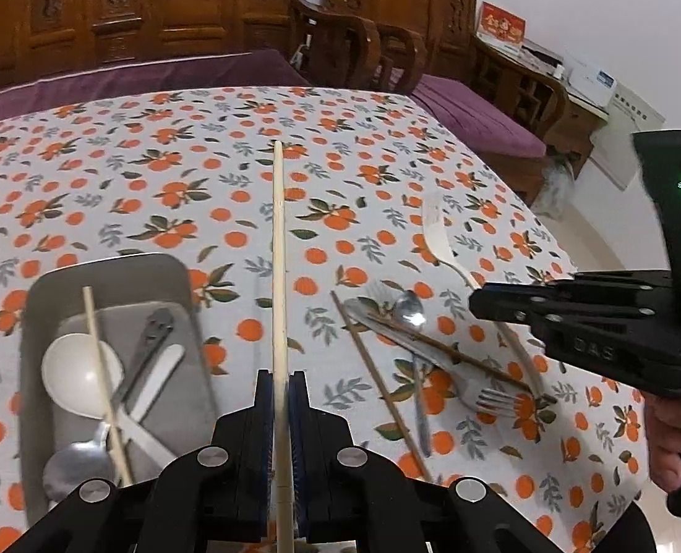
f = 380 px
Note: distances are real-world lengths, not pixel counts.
Please compute the straight-line distance between pixel <114, 284> and pixel <64, 349>.
65 mm
From the camera, how far is pixel <114, 284>?
247 mm
From where the camera sits, does pixel <77, 137> lie nearer than pixel <104, 52>? Reply YES or NO.
YES
